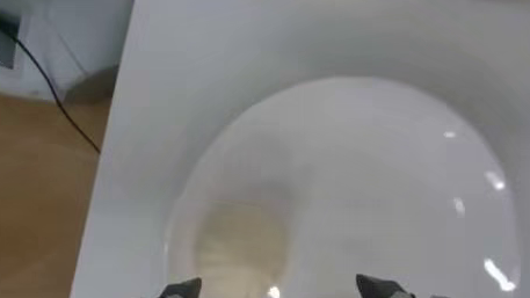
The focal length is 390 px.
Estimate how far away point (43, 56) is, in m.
0.79
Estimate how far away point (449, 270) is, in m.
0.35
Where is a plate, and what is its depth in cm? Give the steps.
Position in the image: (377, 174)
Endpoints: (191, 176), (516, 244)
Span in pixels = √((516 - 191)² + (244 - 176)²) = 332 px
Real span ≈ 29.4 cm
Depth = focal length × real span / span in pixels = 390 × 29.4 / 332 = 34.5 cm
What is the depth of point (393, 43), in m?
0.33
